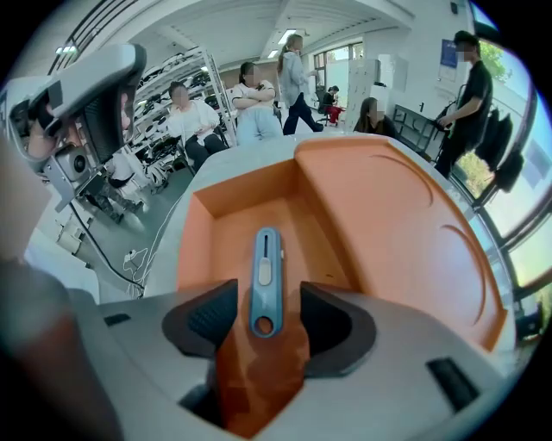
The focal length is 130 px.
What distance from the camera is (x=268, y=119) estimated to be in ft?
3.419

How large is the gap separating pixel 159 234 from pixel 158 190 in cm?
109.9

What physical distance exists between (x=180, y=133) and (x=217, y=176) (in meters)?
1.250

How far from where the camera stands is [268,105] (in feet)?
3.455

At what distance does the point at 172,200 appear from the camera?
5.352ft

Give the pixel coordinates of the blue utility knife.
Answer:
(266, 278)

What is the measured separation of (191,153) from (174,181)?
53.33 inches

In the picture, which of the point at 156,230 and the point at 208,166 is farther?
the point at 156,230

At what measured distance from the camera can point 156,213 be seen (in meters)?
1.533

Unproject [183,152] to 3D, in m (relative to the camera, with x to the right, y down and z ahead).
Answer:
(-0.885, -0.681, 1.103)

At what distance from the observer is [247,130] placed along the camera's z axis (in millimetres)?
1072

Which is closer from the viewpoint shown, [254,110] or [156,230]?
[254,110]

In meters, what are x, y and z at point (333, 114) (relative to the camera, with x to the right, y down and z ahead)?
(1.750, -2.916, 2.809)

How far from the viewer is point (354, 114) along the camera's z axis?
87.09 inches

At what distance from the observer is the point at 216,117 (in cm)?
105.3

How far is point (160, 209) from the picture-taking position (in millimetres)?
1562

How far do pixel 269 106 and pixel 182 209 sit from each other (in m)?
1.405
